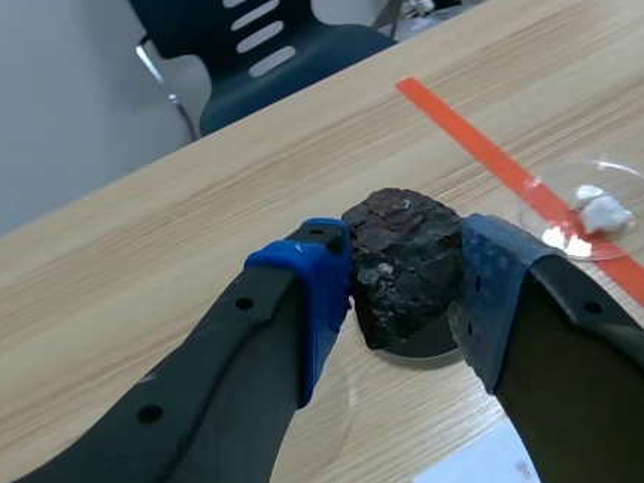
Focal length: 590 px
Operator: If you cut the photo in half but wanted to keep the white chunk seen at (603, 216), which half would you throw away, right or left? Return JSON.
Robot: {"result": "left"}
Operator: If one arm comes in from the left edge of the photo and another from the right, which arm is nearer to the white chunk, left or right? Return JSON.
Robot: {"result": "right"}
